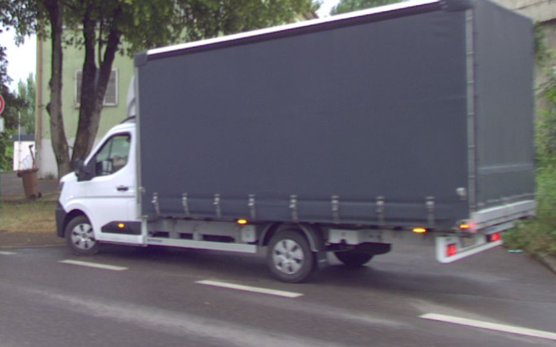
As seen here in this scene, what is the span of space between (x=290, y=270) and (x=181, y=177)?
6.92ft

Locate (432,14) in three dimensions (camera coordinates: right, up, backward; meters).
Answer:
(1.60, 1.65, -7.59)

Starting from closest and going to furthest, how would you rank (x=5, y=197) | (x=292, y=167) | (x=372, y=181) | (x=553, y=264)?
(x=372, y=181) → (x=292, y=167) → (x=553, y=264) → (x=5, y=197)

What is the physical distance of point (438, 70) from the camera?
7.60 metres

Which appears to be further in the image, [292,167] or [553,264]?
[553,264]

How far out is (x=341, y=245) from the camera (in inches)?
364

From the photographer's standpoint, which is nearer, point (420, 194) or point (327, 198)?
point (420, 194)

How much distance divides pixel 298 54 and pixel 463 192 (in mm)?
2539

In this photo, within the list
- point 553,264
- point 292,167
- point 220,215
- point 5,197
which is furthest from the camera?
point 5,197

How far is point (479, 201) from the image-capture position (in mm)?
7538

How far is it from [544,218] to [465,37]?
4.85 metres

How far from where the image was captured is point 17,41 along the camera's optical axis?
62.6ft

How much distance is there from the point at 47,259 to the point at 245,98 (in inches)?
178

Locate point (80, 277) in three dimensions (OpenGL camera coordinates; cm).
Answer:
(-335, -173, -1103)

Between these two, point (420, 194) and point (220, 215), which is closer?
point (420, 194)

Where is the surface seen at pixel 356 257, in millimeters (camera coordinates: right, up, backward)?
(1111, -1204, -10297)

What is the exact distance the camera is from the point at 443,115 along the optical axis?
760cm

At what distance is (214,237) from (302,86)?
2990mm

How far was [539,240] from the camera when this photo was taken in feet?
37.4

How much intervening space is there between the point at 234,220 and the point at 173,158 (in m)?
1.27

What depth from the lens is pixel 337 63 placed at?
8.29 metres

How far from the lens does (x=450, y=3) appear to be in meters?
7.47

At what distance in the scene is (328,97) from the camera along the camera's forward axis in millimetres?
8268
